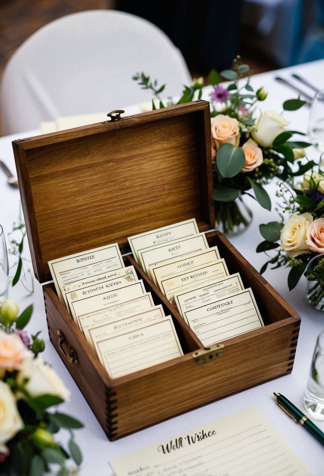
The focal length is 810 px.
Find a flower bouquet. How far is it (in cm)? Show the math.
Position in the image: (240, 141)
Opposite edges: (214, 70), (267, 209)
Apparent size = √((267 - 214)² + (209 - 70)²) = 149 px
Actual size ≈ 24.2 cm
Distance = focal length × actual size / apparent size = 810 × 24.2 / 149 = 131.6 cm
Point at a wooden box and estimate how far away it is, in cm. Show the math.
Position in the image: (127, 205)
Opposite edges: (88, 127), (200, 405)
Apparent size = √((200 - 88)² + (405 - 127)²) = 300 px
Actual size ≈ 44.5 cm
Distance = focal length × actual size / apparent size = 810 × 44.5 / 300 = 120.2 cm
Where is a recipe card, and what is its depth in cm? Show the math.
Position in the image: (139, 348)
Opposite edges: (101, 361), (176, 336)
Apparent size = √((176 - 101)² + (361 - 336)²) = 79 px
Actual size ≈ 10.8 cm
Distance = focal length × actual size / apparent size = 810 × 10.8 / 79 = 110.7 cm
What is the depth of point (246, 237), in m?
1.40
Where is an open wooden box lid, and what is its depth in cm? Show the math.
Position in the image: (115, 180)
Opposite edges: (24, 213), (209, 147)
Apparent size = √((209 - 24)² + (213 - 147)²) = 196 px
Actual size ≈ 30.3 cm
Distance = focal length × actual size / apparent size = 810 × 30.3 / 196 = 125.2 cm
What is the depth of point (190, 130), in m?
1.28
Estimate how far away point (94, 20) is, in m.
1.85
